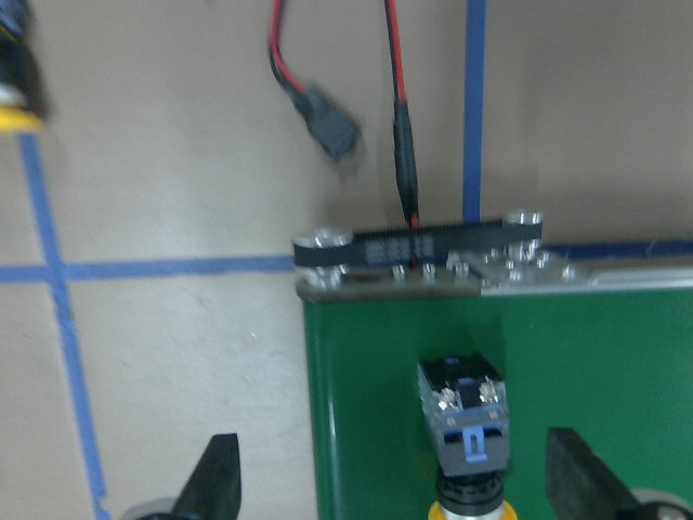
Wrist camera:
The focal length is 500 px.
camera depth of the spot at (x=574, y=306) - 24 centimetres.
camera depth of the spot at (x=97, y=94) - 29 centimetres.
camera depth of the spot at (x=306, y=117) - 29 centimetres.
camera depth of the spot at (x=203, y=148) - 30 centimetres.
camera depth of the spot at (x=149, y=257) - 31 centimetres.
